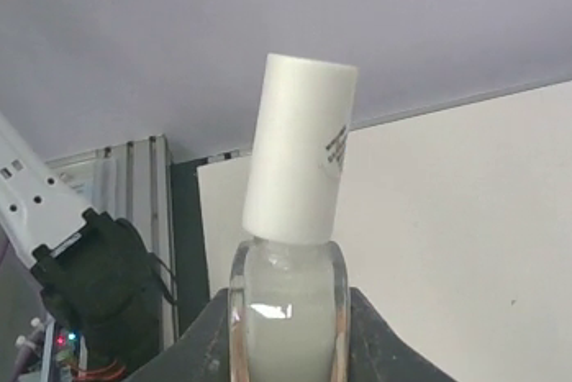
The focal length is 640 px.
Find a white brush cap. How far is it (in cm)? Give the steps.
Location: (307, 94)
Endpoints: (284, 241), (313, 61)
Size in the image = √((313 - 284)² + (241 - 61)²) = 182 px
Physical size ≈ 3.1 cm
Distance = focal length × physical size / size in the image = 640 × 3.1 / 182 = 10.9 cm
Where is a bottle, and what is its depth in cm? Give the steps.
Location: (289, 291)
Endpoints: (234, 258), (344, 262)
Size in the image = √((344 - 234)² + (262 - 258)²) = 110 px
Physical size ≈ 2.0 cm
Distance = focal length × physical size / size in the image = 640 × 2.0 / 110 = 11.6 cm
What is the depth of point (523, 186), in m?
0.673
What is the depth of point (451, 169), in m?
0.707
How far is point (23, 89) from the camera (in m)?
0.750
